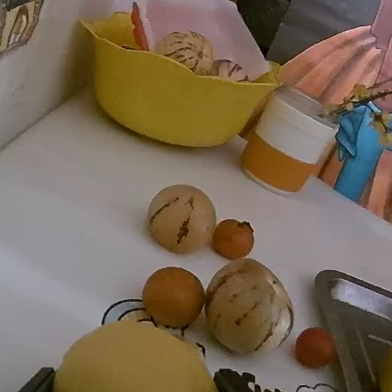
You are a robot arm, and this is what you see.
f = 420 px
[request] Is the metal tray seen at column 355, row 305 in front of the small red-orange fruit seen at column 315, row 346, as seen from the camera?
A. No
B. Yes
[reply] A. No
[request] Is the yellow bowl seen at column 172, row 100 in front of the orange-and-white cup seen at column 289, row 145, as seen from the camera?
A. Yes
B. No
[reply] A. Yes
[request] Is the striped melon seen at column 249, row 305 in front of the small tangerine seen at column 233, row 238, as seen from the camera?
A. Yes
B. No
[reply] A. Yes
